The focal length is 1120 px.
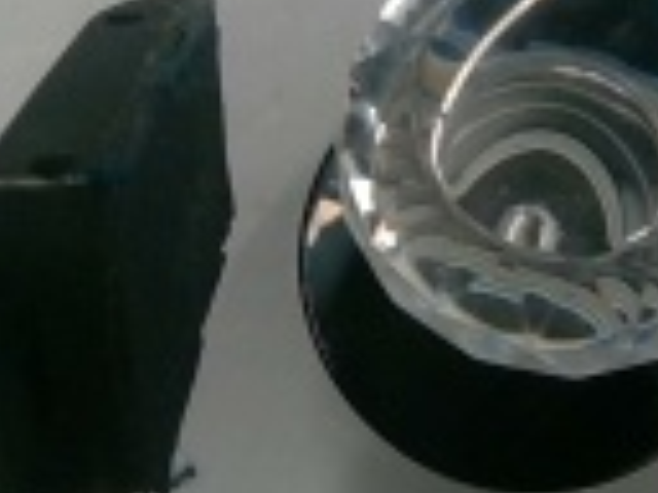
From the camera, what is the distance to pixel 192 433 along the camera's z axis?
0.15 metres

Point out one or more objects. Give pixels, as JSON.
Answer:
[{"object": "clear faceted knob", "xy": [562, 146]}]

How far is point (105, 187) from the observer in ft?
0.26

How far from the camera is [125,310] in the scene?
0.08m

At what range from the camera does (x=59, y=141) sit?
84mm

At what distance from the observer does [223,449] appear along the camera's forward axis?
0.15 m

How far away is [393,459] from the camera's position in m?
0.14

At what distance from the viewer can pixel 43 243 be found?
3.19 inches

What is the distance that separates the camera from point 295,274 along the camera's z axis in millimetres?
150
